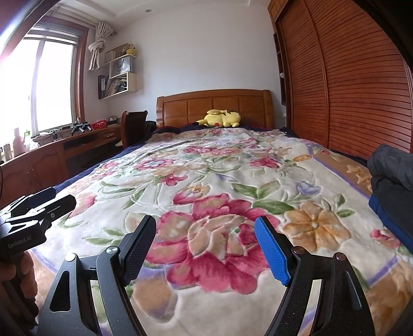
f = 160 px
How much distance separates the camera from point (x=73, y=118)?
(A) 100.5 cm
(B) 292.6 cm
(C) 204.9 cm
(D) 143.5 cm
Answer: D
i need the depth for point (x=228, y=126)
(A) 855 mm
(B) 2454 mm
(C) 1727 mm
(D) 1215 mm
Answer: C
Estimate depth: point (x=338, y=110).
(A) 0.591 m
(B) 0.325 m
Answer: A
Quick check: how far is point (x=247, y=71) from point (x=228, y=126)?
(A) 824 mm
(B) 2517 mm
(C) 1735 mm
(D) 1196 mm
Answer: A
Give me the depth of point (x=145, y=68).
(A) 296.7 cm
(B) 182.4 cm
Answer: B
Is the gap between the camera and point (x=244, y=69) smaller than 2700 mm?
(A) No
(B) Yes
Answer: B
